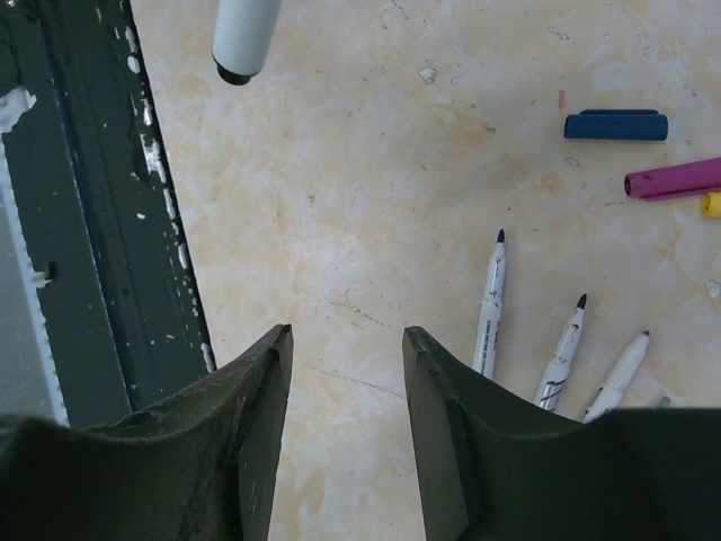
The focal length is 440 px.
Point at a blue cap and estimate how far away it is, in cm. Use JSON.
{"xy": [612, 124], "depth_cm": 19.9}
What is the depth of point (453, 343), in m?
0.23
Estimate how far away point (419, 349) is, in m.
0.12
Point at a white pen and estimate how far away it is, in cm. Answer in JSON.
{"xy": [554, 378], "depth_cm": 21.1}
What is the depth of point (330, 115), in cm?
24.4
